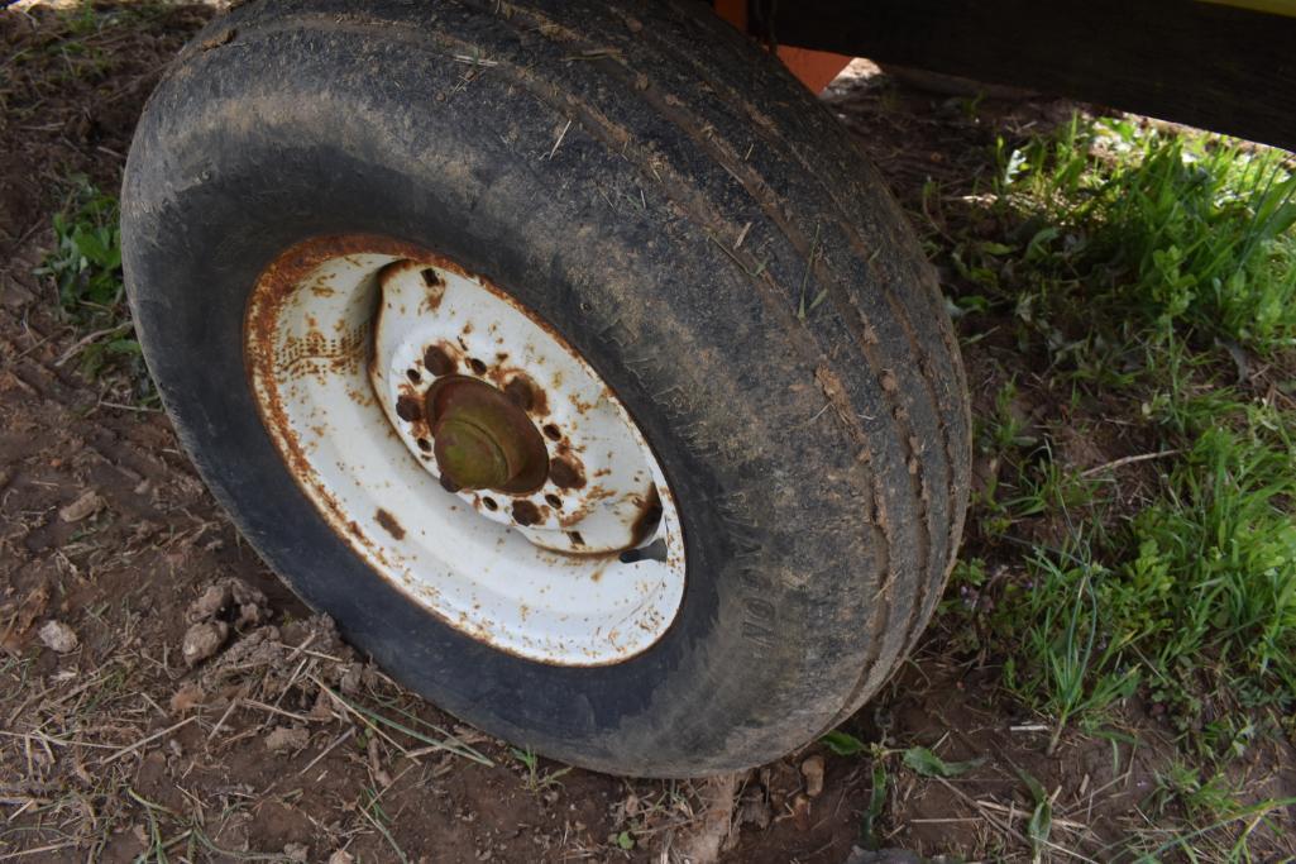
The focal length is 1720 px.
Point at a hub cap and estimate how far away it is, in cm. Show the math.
Position in the image: (464, 452)
Edges: (273, 265), (659, 634)
Size in the image = √((659 - 273)² + (634 - 265)²) = 534 px
Real size ≈ 40.0 cm
Depth = focal length × real size / size in the image = 1720 × 40.0 / 534 = 128.8 cm
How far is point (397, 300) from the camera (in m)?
1.27
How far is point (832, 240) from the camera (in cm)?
107.4
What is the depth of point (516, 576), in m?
1.36
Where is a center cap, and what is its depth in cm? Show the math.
Position in the image: (483, 438)
Edges: (431, 388), (536, 488)
Size in the image = √((536 - 431)² + (488 - 388)²) = 145 px
Real size ≈ 10.5 cm
Depth = focal length × real size / size in the image = 1720 × 10.5 / 145 = 124.6 cm
